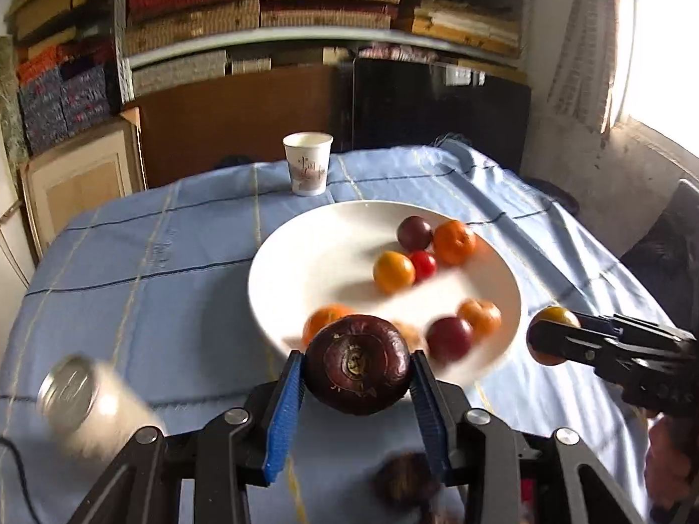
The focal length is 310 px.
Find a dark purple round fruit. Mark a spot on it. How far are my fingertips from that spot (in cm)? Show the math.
Where the fingertips would meet: pixel (355, 363), depth ≈ 13.1 cm
Dark purple round fruit: pixel (356, 370), depth ≈ 10.9 cm
Forward = object depth − fingertip depth = 10.9 − 13.1 = -2.2 cm
Right of the fingertips ≈ 0.0 cm
Down from the fingertips ≈ -0.3 cm
Distance = √(forward² + right² + down²) = √((-2.2)² + 0.0² + (-0.3)²) = 2.2 cm
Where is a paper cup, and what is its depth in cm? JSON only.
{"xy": [306, 149], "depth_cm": 39.4}
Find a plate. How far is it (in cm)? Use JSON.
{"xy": [314, 262], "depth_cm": 32.1}
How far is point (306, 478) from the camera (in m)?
0.173
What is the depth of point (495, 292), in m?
0.289
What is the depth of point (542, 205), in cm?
46.4
